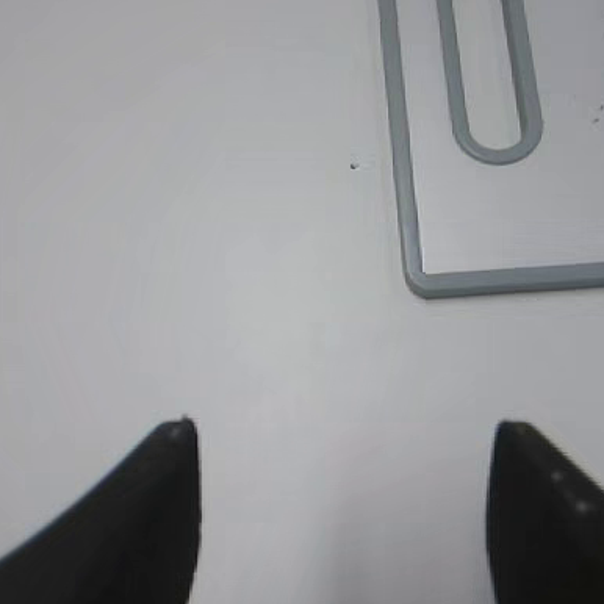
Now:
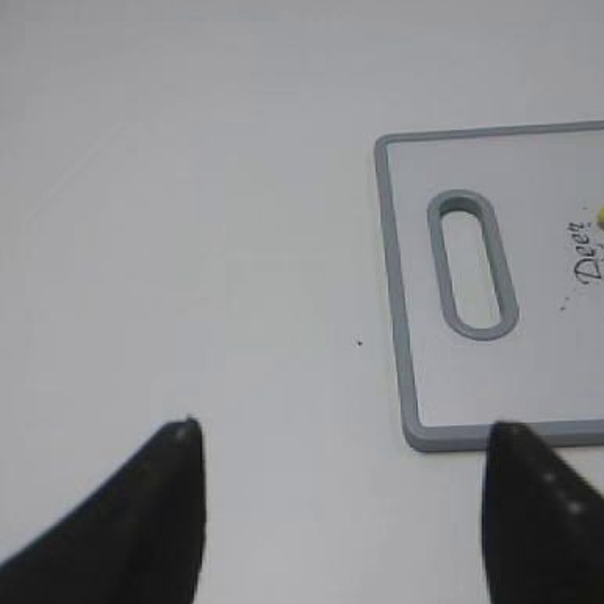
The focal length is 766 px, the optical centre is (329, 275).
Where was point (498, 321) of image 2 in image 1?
[518, 139]
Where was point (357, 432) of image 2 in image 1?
[351, 277]
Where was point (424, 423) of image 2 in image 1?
[427, 270]
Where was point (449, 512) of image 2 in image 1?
[453, 367]
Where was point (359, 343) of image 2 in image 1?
[353, 166]
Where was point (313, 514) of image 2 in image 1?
[305, 371]
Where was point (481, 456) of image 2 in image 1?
[490, 302]
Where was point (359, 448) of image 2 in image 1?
[353, 295]
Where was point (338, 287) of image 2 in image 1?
[326, 92]
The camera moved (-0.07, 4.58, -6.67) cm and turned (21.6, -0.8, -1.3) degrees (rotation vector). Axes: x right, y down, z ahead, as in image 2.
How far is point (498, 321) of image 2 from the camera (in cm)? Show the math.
Match in image 1: (518, 139)
Lens distortion: small
Corrected for the turn = (518, 139) rotated by (-21.6, 0.8, 1.3) degrees = (530, 436)
Disparity in y = 436 - 321 = 115 px
Pixels from centre = 436 - 275 = 161 px
Depth = (focal length × move down - pixels from centre × move ahead) / disparity = (766 × 4.58 - 161 × (-6.67)) / 115 = (3508.28 - (-1073.87)) / 115 = 4582.15 / 115 = 39.8 cm
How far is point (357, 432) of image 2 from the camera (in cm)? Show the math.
Match in image 1: (351, 277)
Lens distortion: small
Corrected for the turn = (351, 277) rotated by (-21.6, 0.8, 1.3) degrees = (360, 581)
Disparity in y = 581 - 432 = 149 px
Pixels from centre = 581 - 275 = 306 px
Depth = (focal length × move down - pixels from centre × move ahead) / disparity = (766 × 4.58 - 306 × (-6.67)) / 149 = (3508.28 - (-2041.02)) / 149 = 5549.3 / 149 = 37.2 cm
